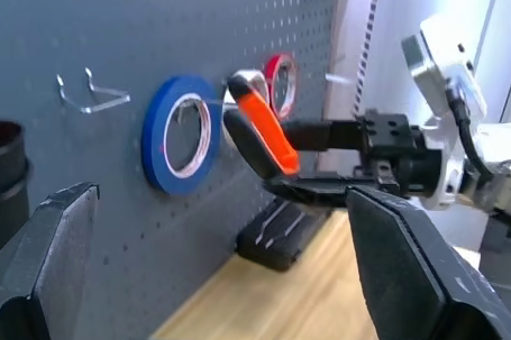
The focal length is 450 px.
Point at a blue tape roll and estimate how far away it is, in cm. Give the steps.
Position in the image: (182, 90)
Endpoints: (176, 193), (186, 75)
Size in the image = sqrt((186 - 176)^2 + (193 - 75)^2) = 118 px
Actual size ≈ 11.2 cm
Distance = focal length * actual size / size in the image = 450 * 11.2 / 118 = 42.7 cm
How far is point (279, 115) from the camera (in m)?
0.62
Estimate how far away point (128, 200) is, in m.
0.40
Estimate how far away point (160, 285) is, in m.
0.47
